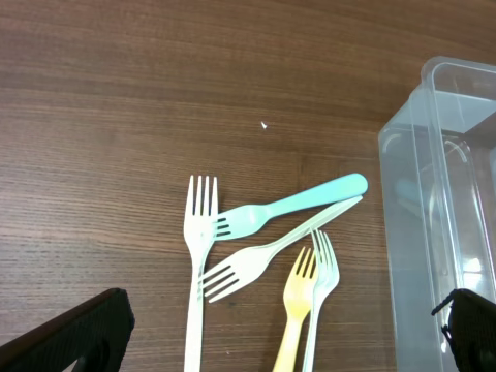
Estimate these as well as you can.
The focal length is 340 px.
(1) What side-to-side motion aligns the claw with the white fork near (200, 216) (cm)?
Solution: I'd say 7.3 centimetres to the left.
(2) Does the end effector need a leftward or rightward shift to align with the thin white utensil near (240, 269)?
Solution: The answer is left.
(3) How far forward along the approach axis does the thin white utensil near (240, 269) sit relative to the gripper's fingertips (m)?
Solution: 0.143 metres more.
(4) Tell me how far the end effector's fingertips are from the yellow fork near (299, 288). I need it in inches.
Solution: Approximately 7.3 inches.
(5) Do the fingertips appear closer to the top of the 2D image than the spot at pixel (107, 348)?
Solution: Yes.
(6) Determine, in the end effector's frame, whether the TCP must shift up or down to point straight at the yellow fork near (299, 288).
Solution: For pointing at the yellow fork near (299, 288), the required vertical shift in gripper coordinates is down.
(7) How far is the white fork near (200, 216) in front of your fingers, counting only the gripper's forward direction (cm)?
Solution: Something like 16.6 centimetres.
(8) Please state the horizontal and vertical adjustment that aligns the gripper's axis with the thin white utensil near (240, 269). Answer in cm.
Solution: Shift 4.0 centimetres to the left and 10.6 centimetres down.
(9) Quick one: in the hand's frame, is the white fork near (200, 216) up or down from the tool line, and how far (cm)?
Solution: For the arm to point straight at the white fork near (200, 216), its up/down shift in the gripper frame is 7.1 centimetres down.
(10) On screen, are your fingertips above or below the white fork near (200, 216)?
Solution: In the photo, the fingertips are below the white fork near (200, 216).
